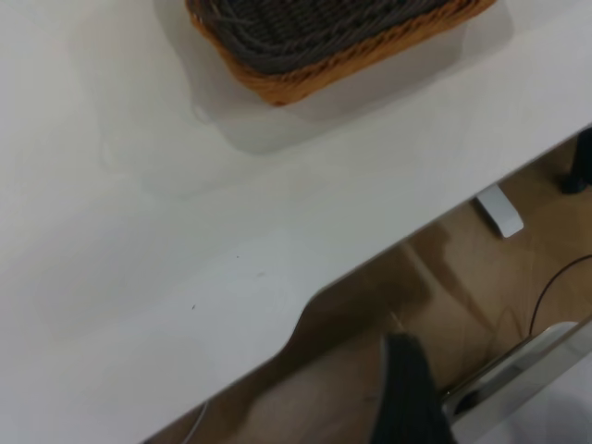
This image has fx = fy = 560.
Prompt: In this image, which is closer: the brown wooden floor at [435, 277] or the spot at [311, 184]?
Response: The spot at [311, 184], by the look of it.

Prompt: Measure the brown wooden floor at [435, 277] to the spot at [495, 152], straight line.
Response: Somewhere around 76.0 centimeters.

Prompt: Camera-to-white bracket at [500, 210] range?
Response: Estimated at 127.6 centimeters.

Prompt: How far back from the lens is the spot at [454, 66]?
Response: Roughly 51.8 centimeters.

